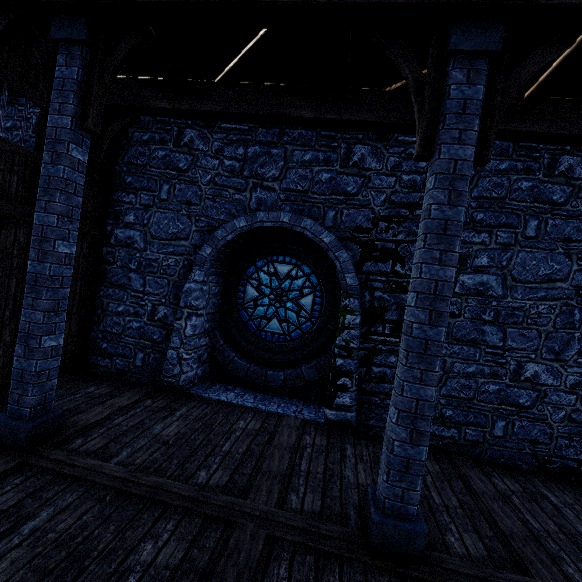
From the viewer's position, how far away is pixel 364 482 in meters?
4.47

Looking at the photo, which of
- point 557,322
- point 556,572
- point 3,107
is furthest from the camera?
point 557,322

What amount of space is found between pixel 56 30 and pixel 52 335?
3.79 m

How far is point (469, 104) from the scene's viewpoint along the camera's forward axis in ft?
10.5

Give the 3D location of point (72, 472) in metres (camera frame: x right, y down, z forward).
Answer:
(-2.54, 2.10, 3.71)

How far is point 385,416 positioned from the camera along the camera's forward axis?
6.01 metres

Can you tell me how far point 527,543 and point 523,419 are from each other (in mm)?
2446

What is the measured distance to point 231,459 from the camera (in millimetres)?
4513

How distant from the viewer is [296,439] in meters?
5.40

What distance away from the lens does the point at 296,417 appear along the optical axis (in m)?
6.21

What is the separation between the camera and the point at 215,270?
690 cm

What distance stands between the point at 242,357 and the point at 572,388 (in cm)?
627

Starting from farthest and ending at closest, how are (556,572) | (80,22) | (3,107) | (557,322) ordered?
1. (557,322)
2. (3,107)
3. (80,22)
4. (556,572)

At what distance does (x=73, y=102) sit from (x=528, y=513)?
7942 mm

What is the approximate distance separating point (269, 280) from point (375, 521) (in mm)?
5159

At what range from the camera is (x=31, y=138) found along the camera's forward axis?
721 centimetres

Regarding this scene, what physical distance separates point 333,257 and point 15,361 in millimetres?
4985

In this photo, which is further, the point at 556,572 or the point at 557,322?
the point at 557,322

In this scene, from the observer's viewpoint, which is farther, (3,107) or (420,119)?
(3,107)

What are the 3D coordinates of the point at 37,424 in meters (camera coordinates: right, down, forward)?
(-3.20, 1.68, 4.02)

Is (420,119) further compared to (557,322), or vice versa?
(557,322)

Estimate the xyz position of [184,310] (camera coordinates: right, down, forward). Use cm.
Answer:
(-213, 38, 635)

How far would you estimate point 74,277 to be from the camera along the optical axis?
629 centimetres
